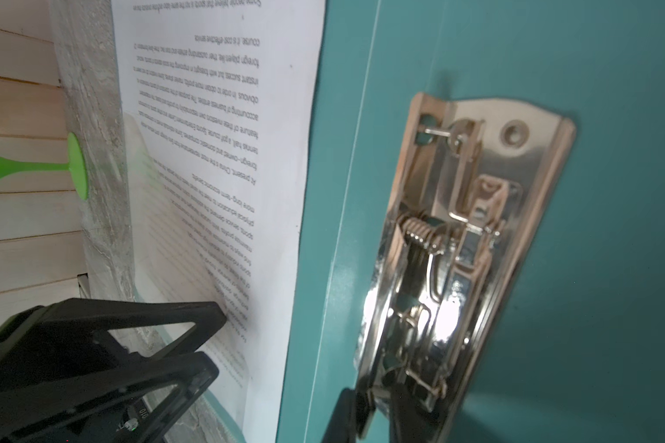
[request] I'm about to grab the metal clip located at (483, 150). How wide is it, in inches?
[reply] 1.4
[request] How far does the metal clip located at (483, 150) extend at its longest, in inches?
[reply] 3.3
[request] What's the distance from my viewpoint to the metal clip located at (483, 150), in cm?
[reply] 6.9
